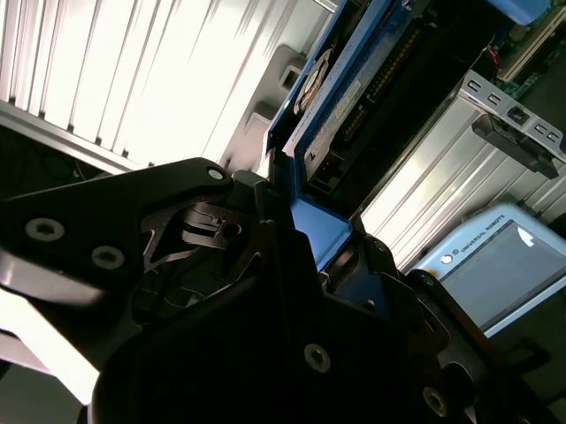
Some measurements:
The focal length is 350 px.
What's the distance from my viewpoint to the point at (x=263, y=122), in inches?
18.3 inches.
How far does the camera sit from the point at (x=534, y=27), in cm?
38.8 centimeters.
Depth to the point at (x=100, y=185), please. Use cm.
8.3 centimeters.
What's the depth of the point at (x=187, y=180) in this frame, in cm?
10.0 centimeters.
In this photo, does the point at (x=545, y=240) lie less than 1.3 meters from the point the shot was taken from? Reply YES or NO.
YES.
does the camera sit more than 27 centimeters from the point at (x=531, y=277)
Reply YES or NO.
YES.
